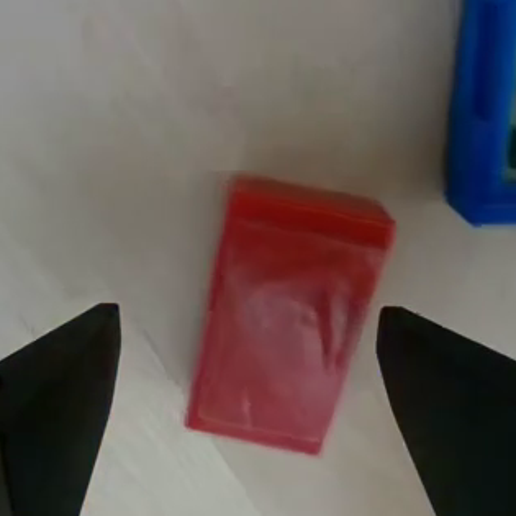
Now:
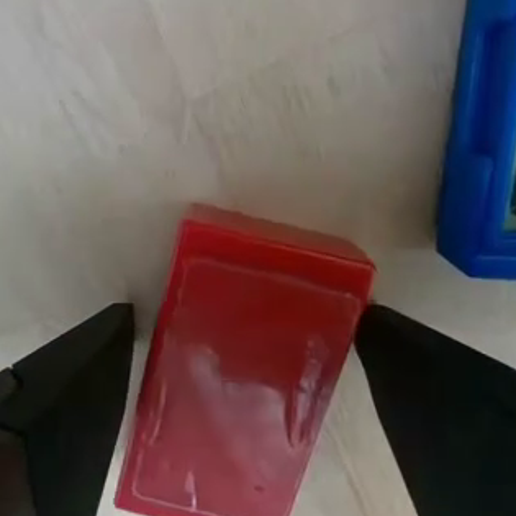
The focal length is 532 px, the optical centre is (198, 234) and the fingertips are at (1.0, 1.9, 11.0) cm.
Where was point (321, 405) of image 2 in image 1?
[353, 339]
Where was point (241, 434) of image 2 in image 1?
[287, 367]
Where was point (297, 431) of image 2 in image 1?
[333, 361]
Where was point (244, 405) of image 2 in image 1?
[288, 343]
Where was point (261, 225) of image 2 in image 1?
[295, 191]
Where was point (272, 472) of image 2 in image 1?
[313, 395]
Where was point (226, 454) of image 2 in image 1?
[275, 383]
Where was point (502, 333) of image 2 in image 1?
[509, 269]
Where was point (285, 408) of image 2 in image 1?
[323, 343]
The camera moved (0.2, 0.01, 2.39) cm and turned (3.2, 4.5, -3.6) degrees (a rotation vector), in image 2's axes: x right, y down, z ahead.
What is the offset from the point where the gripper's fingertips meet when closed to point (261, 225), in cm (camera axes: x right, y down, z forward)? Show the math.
In image 1: (295, 191)
Lens distortion: small
Without the rotation = (295, 191) rotated by (-3.2, -4.5, 3.6) degrees = (254, 226)
Parallax in x = 254 - 261 = -7 px, too small to triangulate
Estimated depth ~ 9.1 cm
Right of the camera = (x - centre x) * depth / focal length = (261 - 198) * 9.1 / 532 = 1.1 cm
Down from the camera = (y - centre y) * depth / focal length = (225 - 234) * 9.1 / 532 = -0.2 cm
Offset = (right, down, depth) - fingertips = (1.1, -0.2, 9.1) - (1.0, 1.9, 11.0) = (0.1, -2.1, -1.9) cm
Between the fingers? no
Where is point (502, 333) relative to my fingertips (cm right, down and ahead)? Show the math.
In image 1: (509, 269)
Lens distortion: small
Without the rotation = (509, 269) rotated by (-3.2, -4.5, 3.6) degrees = (453, 314)
Parallax in x = 453 - 502 = -49 px
Pixels from centre = 453 - 198 = 255 px
Depth = (focal length * move right - pixels from centre * move ahead) / parallax = (532 * 0.2 - 255 * 2.39) / (-49) = (106.4 - 609.45) / (-49) = -503.05 / (-49) = 10.3 cm
Right of the camera = (x - centre x) * depth / focal length = (502 - 198) * 10.3 / 532 = 5.9 cm
Down from the camera = (y - centre y) * depth / focal length = (333 - 234) * 10.3 / 532 = 1.9 cm
Offset = (right, down, depth) - fingertips = (5.9, 1.9, 10.3) - (1.0, 1.9, 11.0) = (4.9, 0.0, -0.7) cm
Between the fingers? maybe
